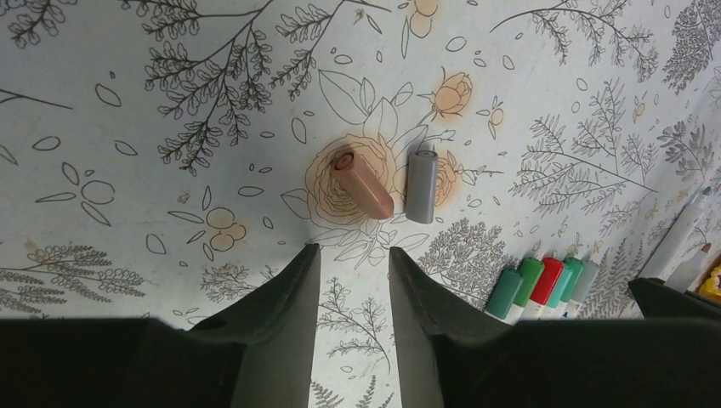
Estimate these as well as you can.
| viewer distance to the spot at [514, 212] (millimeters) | 204 |
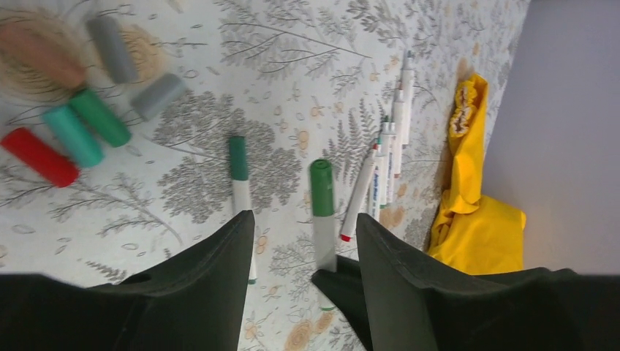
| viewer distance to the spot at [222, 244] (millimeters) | 100 |
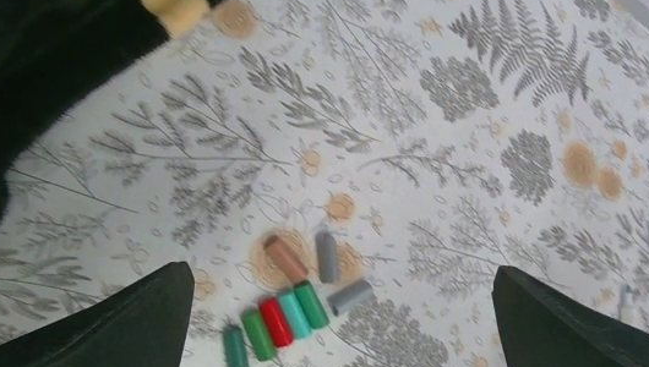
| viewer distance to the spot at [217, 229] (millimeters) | 328 |
